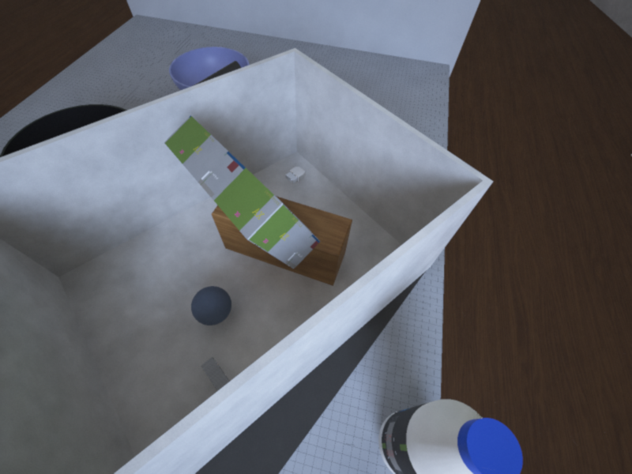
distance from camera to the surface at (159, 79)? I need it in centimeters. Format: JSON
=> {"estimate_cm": 65.3}
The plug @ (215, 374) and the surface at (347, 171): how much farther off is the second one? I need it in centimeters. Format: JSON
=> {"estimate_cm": 11.5}
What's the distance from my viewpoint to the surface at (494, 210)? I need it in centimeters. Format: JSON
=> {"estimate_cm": 170.1}
